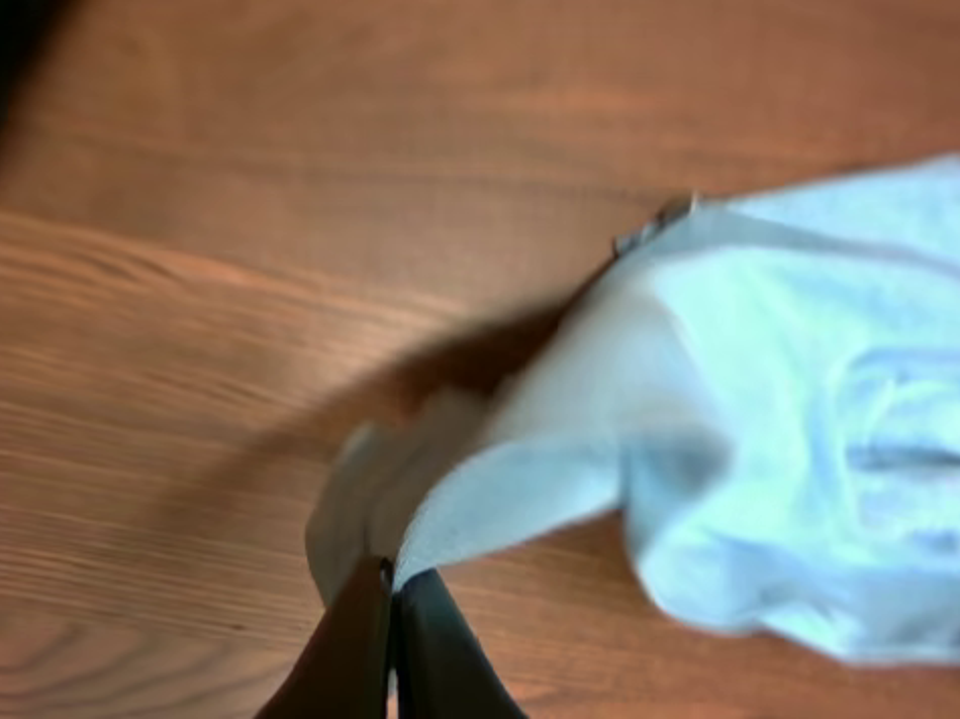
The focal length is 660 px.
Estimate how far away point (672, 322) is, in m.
0.30
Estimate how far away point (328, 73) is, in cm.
29.9
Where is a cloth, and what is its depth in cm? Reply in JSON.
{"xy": [775, 396], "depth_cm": 30.5}
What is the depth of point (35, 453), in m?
0.27
